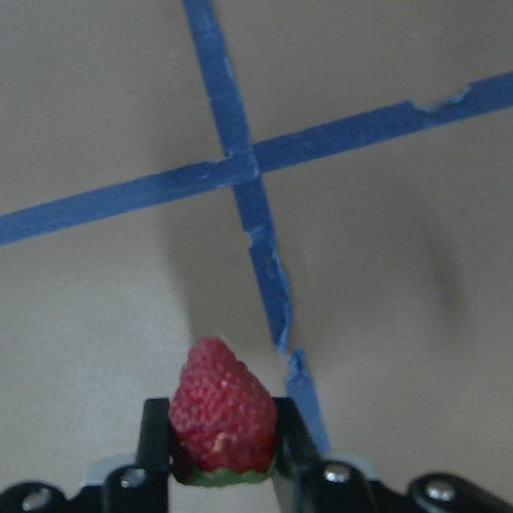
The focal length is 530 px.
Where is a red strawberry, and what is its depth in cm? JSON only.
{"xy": [223, 417], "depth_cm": 13.6}
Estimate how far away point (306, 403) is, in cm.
17.8
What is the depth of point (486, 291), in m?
0.165
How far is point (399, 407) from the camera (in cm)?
17.5
